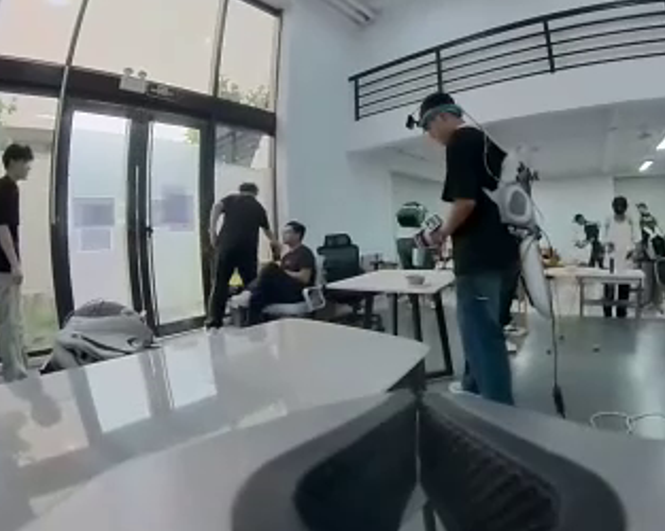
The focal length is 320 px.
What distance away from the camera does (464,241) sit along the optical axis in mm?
1472

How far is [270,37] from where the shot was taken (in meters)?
4.398

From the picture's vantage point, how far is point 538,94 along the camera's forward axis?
294.7 cm

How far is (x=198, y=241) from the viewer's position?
3936 millimetres

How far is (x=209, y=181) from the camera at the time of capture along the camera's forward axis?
393.5 cm

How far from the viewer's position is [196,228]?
3.908 metres

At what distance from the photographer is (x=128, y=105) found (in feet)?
10.334

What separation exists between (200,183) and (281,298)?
180.4 cm

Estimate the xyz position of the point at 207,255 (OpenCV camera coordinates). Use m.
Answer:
(-1.555, -0.103, 4.015)

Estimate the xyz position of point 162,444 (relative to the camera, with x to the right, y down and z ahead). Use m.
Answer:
(-0.304, 0.309, 0.520)

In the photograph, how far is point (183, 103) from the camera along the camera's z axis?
354.5cm

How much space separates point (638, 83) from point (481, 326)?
11.463 ft

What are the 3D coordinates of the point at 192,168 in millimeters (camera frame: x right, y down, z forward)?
(-1736, -1133, 3807)

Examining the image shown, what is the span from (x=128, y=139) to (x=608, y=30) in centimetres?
572.4

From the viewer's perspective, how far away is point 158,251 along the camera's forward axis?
3613 millimetres

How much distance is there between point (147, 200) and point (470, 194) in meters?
3.464

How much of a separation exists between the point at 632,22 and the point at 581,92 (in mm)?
1232
